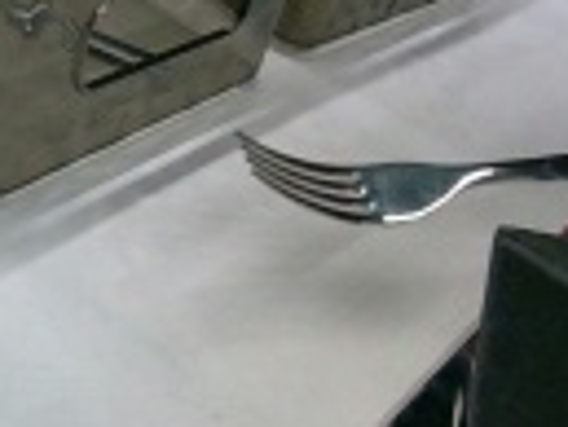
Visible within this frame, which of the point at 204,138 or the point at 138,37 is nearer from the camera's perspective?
the point at 204,138

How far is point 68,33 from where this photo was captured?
25.0 cm

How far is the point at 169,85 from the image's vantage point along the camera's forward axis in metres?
0.316

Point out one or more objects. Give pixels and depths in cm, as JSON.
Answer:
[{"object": "fork", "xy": [407, 182], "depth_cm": 27.5}]

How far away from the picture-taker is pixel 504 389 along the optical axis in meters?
0.100

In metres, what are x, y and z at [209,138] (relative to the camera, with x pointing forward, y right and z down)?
(0.333, -0.027, -0.026)

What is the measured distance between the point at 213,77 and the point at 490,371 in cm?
25.0

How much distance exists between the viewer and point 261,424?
24.3 centimetres

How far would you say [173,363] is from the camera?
0.812 ft

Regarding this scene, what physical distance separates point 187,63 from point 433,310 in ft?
0.357

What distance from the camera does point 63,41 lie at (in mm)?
251

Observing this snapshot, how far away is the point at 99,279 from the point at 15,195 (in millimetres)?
39

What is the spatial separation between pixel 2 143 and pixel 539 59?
28.6cm

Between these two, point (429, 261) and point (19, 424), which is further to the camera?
point (429, 261)

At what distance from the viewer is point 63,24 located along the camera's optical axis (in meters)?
0.245

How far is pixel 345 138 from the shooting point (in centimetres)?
36.1

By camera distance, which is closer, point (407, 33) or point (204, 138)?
point (204, 138)

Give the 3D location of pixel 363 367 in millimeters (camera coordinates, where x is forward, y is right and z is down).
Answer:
(272, 20, 42)
